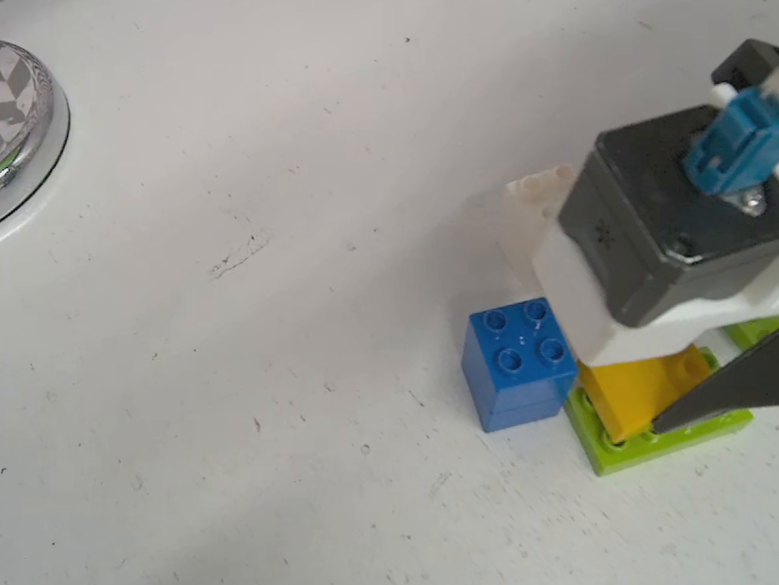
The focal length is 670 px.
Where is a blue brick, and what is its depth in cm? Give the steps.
Position in the image: (520, 367)
Edges: (504, 307), (532, 420)
Size in the image = sqrt((532 - 504)^2 + (420 - 307)^2) = 116 px
Actual size ≈ 4.2 cm
Depth = focal length * actual size / size in the image = 670 * 4.2 / 116 = 24.3 cm
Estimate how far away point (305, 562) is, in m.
0.24
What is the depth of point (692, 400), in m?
0.22
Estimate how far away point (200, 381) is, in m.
0.29
